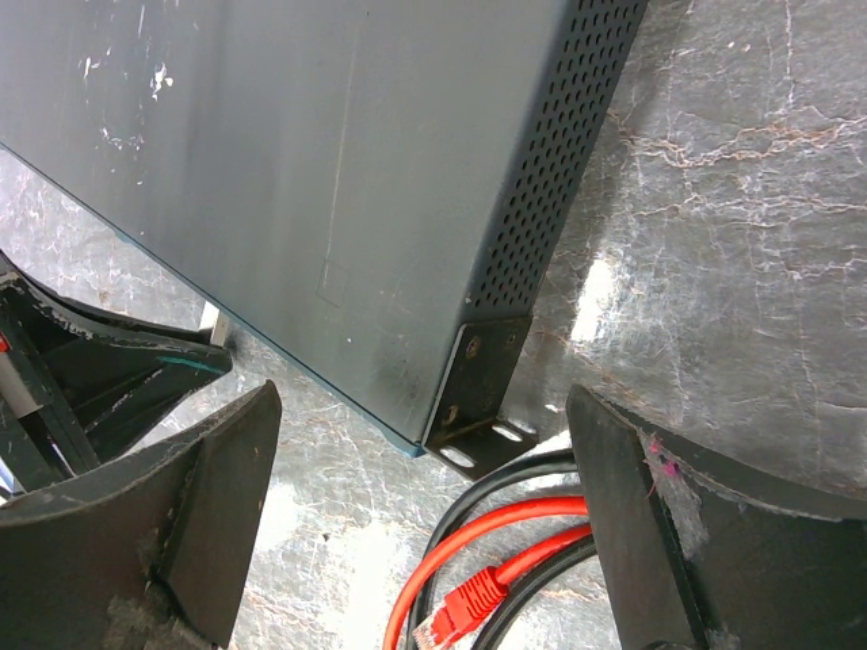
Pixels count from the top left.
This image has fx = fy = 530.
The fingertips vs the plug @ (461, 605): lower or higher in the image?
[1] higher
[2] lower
[1]
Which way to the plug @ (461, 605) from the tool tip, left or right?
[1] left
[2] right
[2]
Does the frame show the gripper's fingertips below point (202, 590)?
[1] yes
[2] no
[2]
